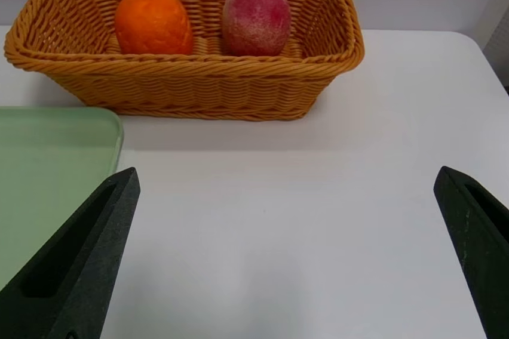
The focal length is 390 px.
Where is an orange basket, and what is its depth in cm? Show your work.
Position in the image: (210, 85)
Edge pixels: (5, 49), (364, 49)
Apparent size = 364 - 5 = 359 px
True size: about 28.8 cm
Depth = focal length * true size / apparent size = 390 * 28.8 / 359 = 31.3 cm
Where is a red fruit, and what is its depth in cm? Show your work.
Position in the image: (255, 9)
Edge pixels: (222, 17), (290, 17)
Apparent size = 290 - 222 = 68 px
True size: about 6.8 cm
Depth = focal length * true size / apparent size = 390 * 6.8 / 68 = 39.0 cm
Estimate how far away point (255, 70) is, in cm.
30.4
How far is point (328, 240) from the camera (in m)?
0.312
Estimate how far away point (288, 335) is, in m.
0.265
